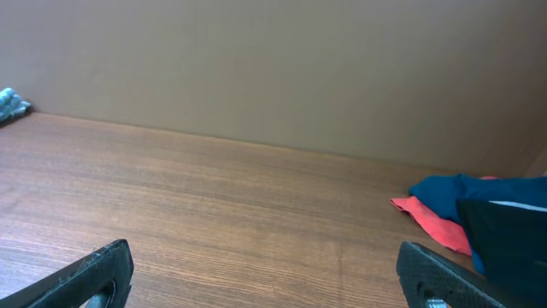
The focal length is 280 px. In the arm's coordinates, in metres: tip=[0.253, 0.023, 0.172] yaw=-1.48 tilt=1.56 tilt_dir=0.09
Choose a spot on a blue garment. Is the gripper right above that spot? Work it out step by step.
Blue garment: at (441, 189)
Spot straight below the gripper: below the image
Gap right in the image ≈ 0.288 m
Gap up in the image ≈ 0.309 m
Image right, in the arm's axes = (cos(yaw), sin(yaw)) = (cos(-1.48), sin(-1.48)) = (0.091, -0.996)
Image up, in the arm's axes = (-sin(yaw), cos(yaw)) = (0.996, 0.091)
Move = gap right × image right + gap up × image up = 0.288 × (0.091, -0.996) + 0.309 × (0.996, 0.091) = (0.334, -0.259) m
Target = tip + move = (0.253, 0.023) + (0.334, -0.259) = (0.587, -0.236) m
Length of the move = √(0.334² + (-0.259)²) = 0.423 m
Lined up (within 0.02 m)? 0.423 ≥ 0.02, so no
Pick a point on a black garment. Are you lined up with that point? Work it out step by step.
Black garment: at (506, 229)
Spot straight below the gripper: below the image
Gap right in the image ≈ 0.311 m
Gap up in the image ≈ 0.205 m
Image right, in the arm's axes = (cos(yaw), sin(yaw)) = (cos(-1.48), sin(-1.48)) = (0.091, -0.996)
Image up, in the arm's axes = (-sin(yaw), cos(yaw)) = (0.996, 0.091)
Move = gap right × image right + gap up × image up = 0.311 × (0.091, -0.996) + 0.205 × (0.996, 0.091) = (0.232, -0.291) m
Target = tip + move = (0.253, 0.023) + (0.232, -0.291) = (0.485, -0.268) m
Length of the move = √(0.232² + (-0.291)²) = 0.372 m
Lined up (within 0.02 m)? 0.372 ≥ 0.02, so no
